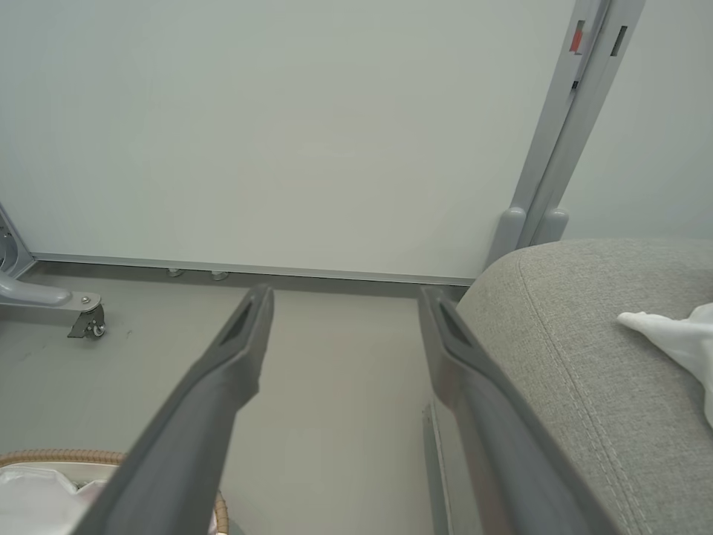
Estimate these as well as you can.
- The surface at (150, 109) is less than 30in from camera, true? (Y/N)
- Y
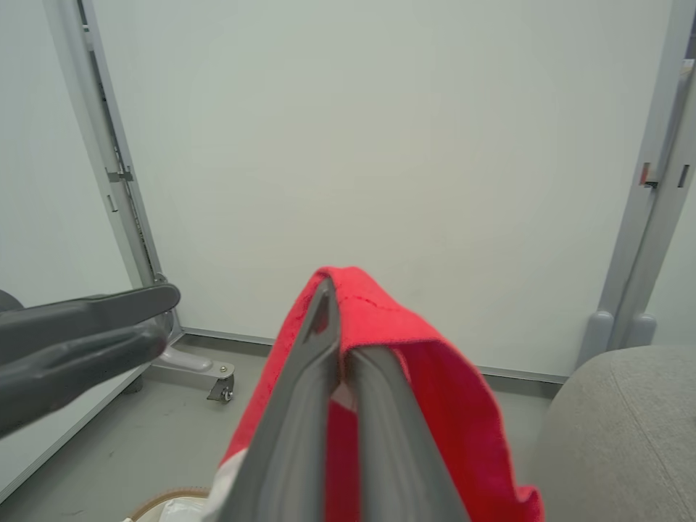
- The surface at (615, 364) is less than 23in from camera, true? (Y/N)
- Y
